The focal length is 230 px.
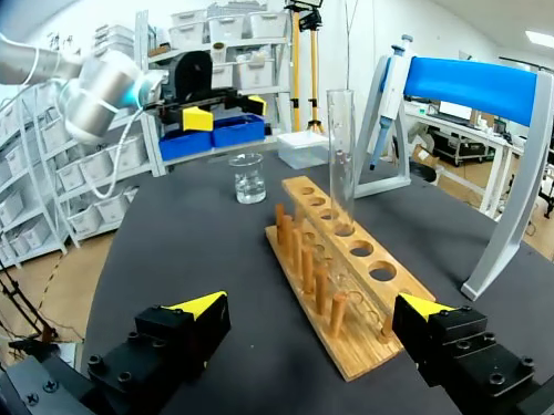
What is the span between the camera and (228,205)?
0.459 metres

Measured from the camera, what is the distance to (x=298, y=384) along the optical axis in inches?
6.30

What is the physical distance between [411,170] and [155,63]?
225.5 cm

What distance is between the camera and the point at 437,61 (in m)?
0.220

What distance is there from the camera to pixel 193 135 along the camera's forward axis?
1.638 m

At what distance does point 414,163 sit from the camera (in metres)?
1.691

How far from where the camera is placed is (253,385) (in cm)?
16.4

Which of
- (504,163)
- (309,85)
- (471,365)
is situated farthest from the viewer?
(309,85)

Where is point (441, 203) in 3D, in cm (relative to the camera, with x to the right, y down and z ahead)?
(32.1, -1.1, 37.8)

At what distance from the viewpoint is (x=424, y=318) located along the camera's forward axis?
69 mm

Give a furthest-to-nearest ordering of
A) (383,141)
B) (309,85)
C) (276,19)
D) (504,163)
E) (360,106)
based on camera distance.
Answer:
(360,106) → (309,85) → (276,19) → (504,163) → (383,141)

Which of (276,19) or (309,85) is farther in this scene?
(309,85)

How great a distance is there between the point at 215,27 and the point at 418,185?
1.807 meters

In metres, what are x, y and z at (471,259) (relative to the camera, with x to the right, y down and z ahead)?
(0.273, 0.074, 0.241)

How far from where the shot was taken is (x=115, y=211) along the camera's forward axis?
175.4 cm

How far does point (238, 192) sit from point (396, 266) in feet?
1.117

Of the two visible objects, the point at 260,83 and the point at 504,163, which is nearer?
the point at 504,163

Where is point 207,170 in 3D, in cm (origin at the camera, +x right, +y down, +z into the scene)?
(-20.3, -10.5, 65.5)

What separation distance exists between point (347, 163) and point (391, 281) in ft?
0.316

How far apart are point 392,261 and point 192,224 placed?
350 millimetres

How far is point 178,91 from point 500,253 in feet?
1.535

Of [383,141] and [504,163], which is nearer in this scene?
[383,141]

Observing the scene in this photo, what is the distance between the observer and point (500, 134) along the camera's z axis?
111.3 centimetres
